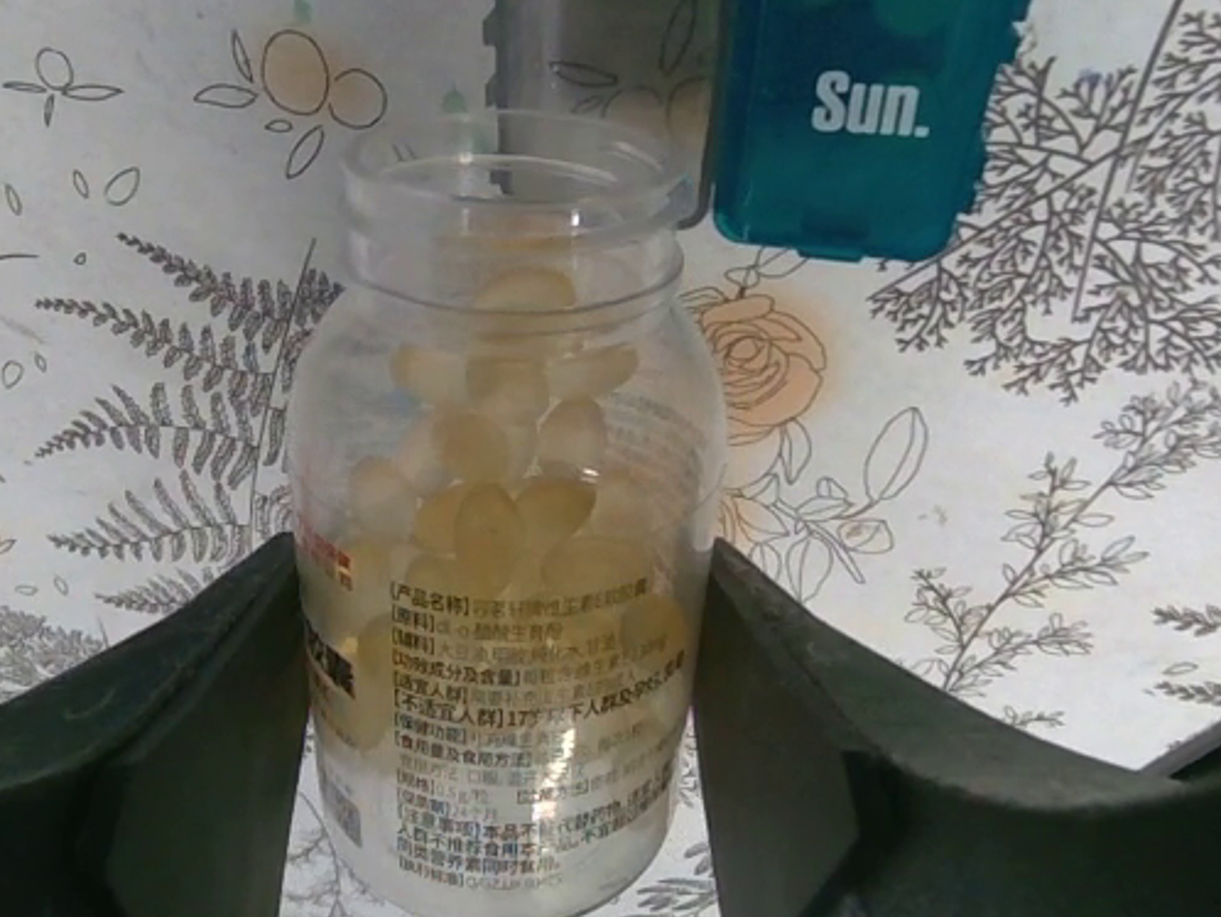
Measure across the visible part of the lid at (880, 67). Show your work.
Real size ≈ 2.8 cm
Opposite edges: (732, 49), (993, 81)
Size in the image = √((993 - 732)² + (81 - 49)²) = 263 px
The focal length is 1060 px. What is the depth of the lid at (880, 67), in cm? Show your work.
Depth = focal length · real size / size in the image = 1060 · 2.8 / 263 = 11.3 cm
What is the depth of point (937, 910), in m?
0.060
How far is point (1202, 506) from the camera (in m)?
0.166
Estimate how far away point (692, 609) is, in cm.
12.3
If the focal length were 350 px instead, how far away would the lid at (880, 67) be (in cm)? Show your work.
Depth = focal length · real size / size in the image = 350 · 2.8 / 263 = 3.7 cm
